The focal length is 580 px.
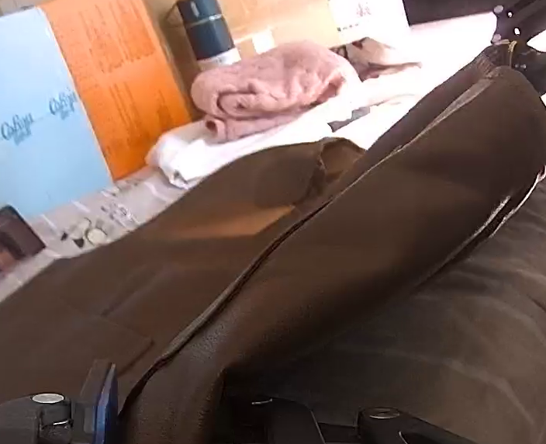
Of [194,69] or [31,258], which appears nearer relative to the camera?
[31,258]

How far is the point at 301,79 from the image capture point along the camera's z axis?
692 mm

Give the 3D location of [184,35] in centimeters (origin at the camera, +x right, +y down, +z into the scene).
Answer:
(-13.6, -30.4, 90.2)

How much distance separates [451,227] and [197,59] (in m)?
0.821

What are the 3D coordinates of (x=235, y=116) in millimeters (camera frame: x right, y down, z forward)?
(-43, -125, 685)

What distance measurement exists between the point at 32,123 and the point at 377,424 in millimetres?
661

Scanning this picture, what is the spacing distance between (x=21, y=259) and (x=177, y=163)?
20.3 cm

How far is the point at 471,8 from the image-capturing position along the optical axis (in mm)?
2033

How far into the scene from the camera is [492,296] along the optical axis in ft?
0.915

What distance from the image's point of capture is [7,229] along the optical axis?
1.931 feet

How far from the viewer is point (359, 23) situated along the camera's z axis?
1256 millimetres

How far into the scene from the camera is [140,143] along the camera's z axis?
86.3cm

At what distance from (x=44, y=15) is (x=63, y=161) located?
20.3 centimetres

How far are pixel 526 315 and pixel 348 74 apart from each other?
1.591 feet

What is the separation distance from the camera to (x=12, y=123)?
627mm

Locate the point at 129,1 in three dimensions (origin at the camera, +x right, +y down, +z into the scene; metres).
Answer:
(-0.211, -0.344, 0.835)

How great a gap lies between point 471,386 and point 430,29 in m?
1.202

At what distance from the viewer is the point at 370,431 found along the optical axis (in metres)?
0.091

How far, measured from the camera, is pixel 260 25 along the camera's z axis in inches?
40.03
